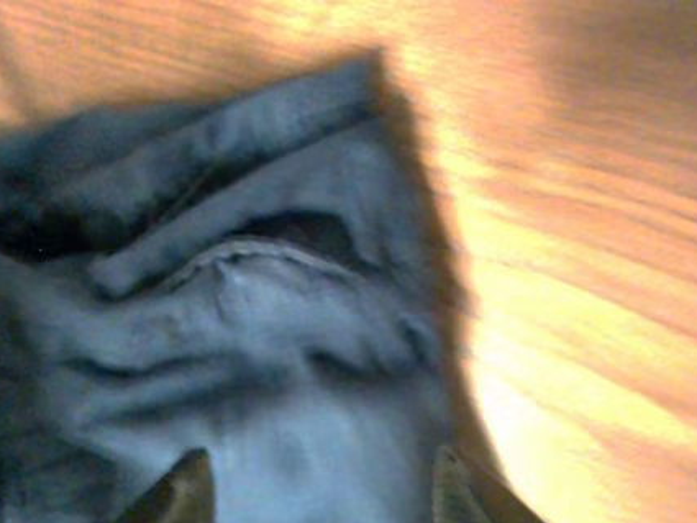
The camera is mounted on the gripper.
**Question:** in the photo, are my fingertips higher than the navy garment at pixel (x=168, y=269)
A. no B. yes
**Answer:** A

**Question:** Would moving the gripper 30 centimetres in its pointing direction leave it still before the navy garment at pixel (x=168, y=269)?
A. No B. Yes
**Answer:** A

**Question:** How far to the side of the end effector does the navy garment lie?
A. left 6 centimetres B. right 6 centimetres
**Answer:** A

